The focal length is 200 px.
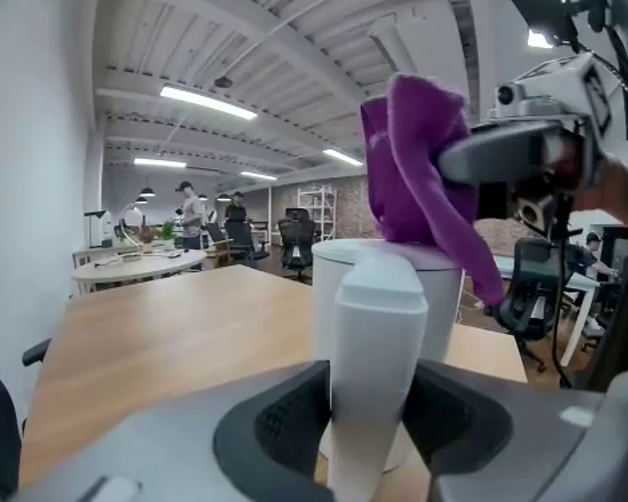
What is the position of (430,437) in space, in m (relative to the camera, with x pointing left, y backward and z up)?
(-0.051, -0.061, -0.085)

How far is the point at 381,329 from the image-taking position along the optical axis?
0.226 ft

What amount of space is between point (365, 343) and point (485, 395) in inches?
1.96

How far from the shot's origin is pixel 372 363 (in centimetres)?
7.2

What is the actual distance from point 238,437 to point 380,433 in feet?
0.252

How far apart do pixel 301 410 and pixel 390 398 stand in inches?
1.58

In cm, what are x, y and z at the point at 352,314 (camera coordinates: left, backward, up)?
(-1.4, -7.2, -2.4)

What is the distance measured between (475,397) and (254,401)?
3.11 inches

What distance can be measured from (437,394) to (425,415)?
0.70 inches

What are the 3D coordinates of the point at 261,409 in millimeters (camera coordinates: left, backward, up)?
(19, -55, -51)

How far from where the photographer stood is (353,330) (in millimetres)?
72

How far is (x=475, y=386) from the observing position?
0.053 metres

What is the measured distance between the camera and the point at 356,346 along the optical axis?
0.073 meters

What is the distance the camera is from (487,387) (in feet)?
0.163

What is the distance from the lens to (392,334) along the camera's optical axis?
68 millimetres

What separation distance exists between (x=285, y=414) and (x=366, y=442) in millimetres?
59

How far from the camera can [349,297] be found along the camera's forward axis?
0.073 m

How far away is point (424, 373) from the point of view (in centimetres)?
7.3
